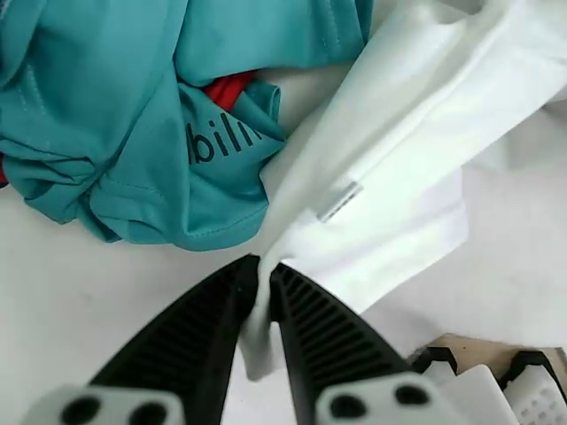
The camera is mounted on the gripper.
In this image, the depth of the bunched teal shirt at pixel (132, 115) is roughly 0.169 meters.
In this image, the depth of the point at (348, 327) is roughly 0.098 meters.
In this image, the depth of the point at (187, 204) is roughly 0.184 meters.
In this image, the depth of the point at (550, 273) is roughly 0.223 meters.
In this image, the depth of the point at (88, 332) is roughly 0.266 meters.
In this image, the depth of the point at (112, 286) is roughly 0.252 meters.
